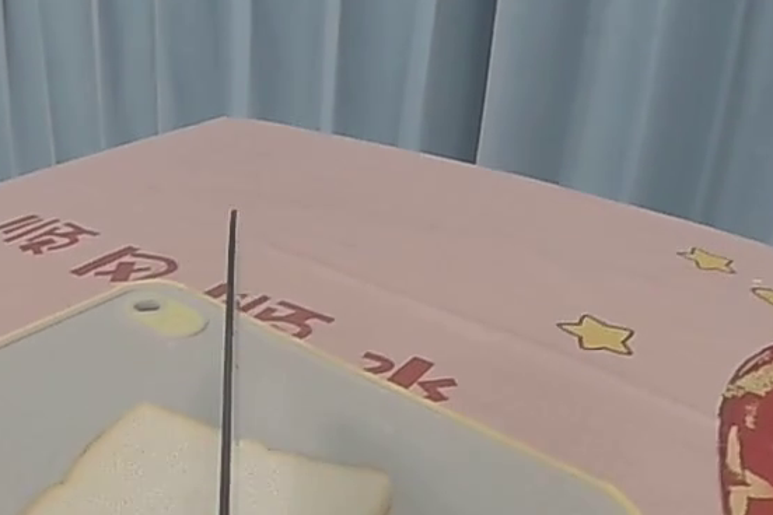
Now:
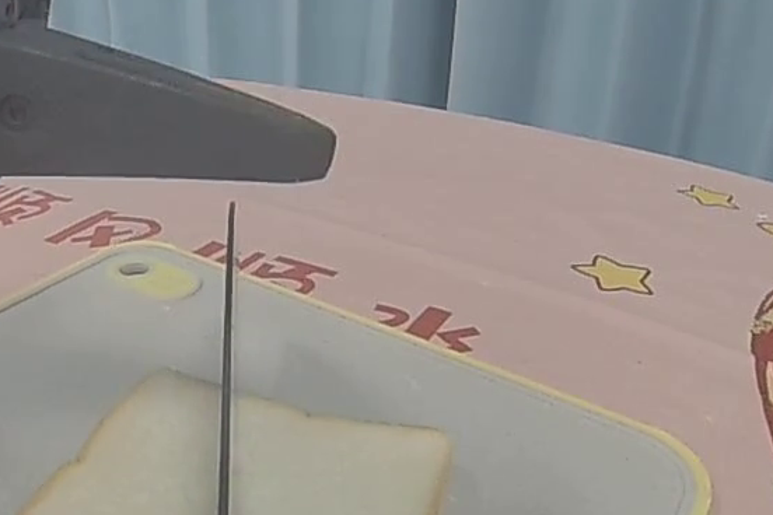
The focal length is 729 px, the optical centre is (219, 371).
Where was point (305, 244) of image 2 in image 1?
[308, 290]
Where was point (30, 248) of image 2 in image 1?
[56, 278]
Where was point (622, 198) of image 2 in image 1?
[620, 258]
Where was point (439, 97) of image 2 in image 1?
[468, 150]
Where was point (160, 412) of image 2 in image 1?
[141, 441]
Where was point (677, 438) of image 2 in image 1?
[627, 493]
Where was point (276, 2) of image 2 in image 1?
[317, 40]
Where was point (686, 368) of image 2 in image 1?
[650, 428]
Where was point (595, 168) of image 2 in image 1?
[600, 227]
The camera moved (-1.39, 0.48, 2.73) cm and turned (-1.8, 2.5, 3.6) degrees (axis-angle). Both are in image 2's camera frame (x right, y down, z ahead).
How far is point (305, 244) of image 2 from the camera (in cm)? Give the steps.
Same point in image 1: (308, 290)
Lens distortion: small
With the camera's turn undone = (308, 290) rotated by (1.8, -2.5, -3.6) degrees = (270, 263)
Parallax in x = 270 - 305 = -35 px
Pixels from centre = 270 - 219 = 51 px
Depth = (focal length * move right - pixels from centre * move ahead) / parallax = (729 * (-1.39) - 51 * 2.73) / (-35) = (-1013.31 - 139.23) / (-35) = -1152.54 / (-35) = 32.9 cm
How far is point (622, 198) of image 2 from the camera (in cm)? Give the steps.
Same point in image 1: (620, 258)
Lens distortion: too large to triangulate
Depth by eye: about 38.2 cm
